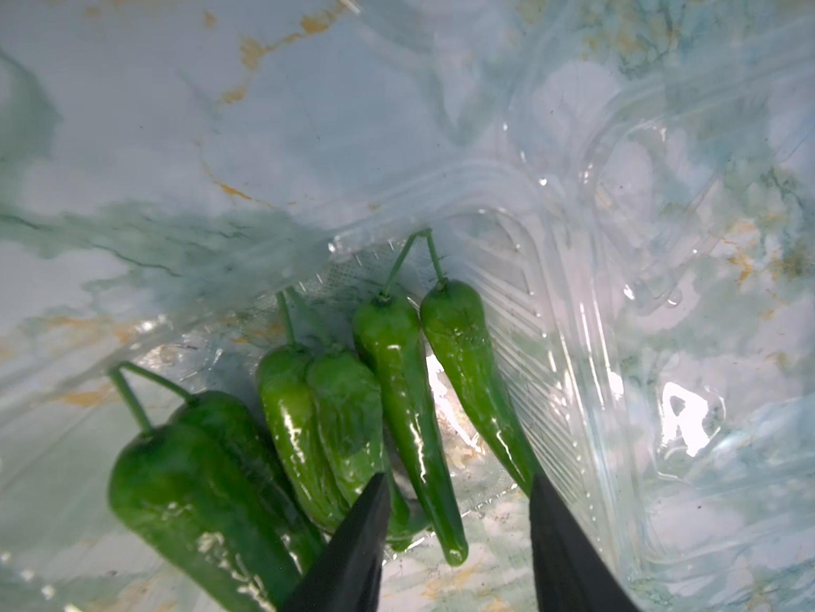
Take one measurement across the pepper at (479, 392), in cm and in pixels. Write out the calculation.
Actual size: about 8.6 cm
Edges: (429, 252), (509, 475)
Apparent size = sqrt((509 - 429)^2 + (475 - 252)^2) = 237 px
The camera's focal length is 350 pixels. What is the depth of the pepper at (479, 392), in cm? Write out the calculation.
Distance = focal length * actual size / apparent size = 350 * 8.6 / 237 = 12.7 cm
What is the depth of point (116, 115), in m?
0.093
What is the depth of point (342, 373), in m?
0.110
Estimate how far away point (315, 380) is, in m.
0.109
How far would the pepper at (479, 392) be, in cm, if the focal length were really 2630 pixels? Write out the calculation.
Distance = focal length * actual size / apparent size = 2630 * 8.6 / 237 = 95.4 cm
